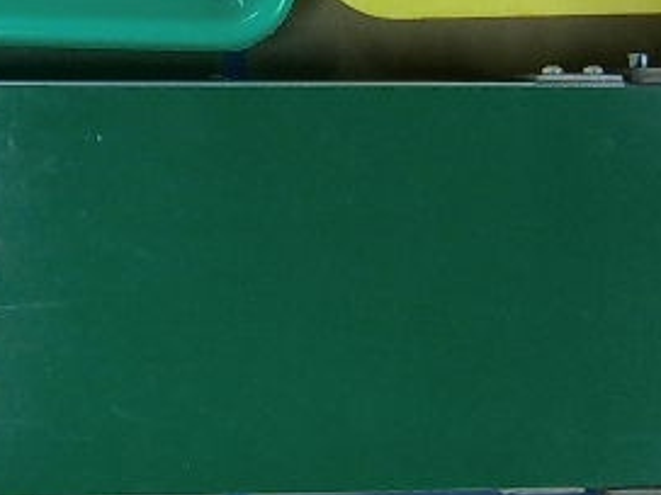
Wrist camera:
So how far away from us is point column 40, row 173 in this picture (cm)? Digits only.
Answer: 38.2
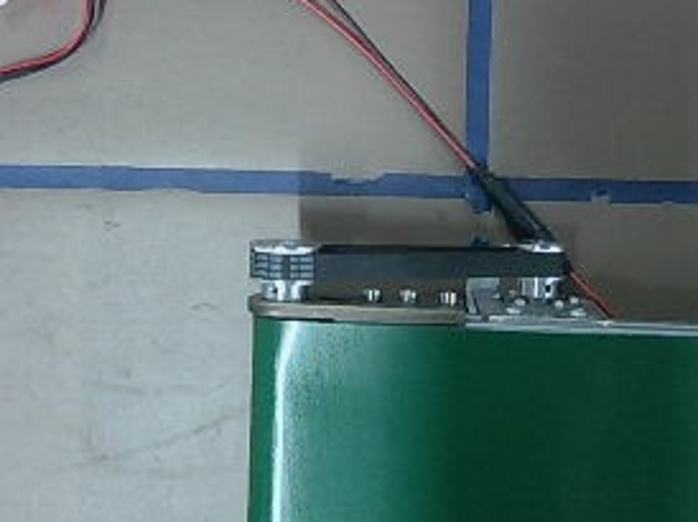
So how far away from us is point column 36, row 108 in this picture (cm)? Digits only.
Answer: 50.7
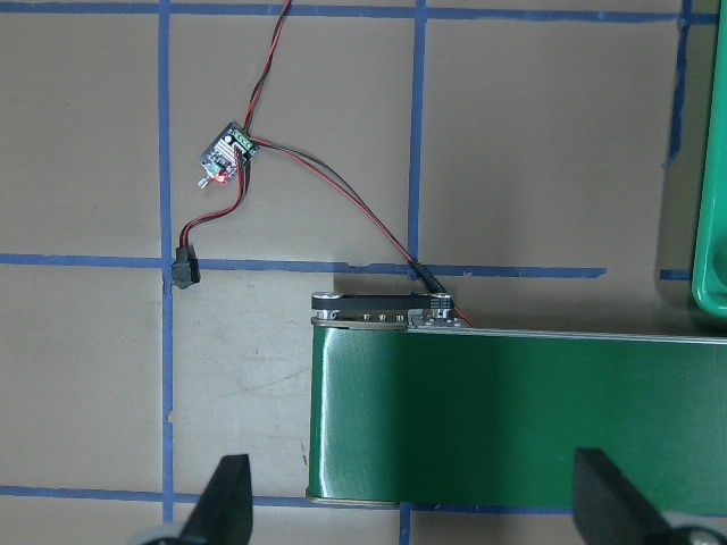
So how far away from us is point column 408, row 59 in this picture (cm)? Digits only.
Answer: 49.1
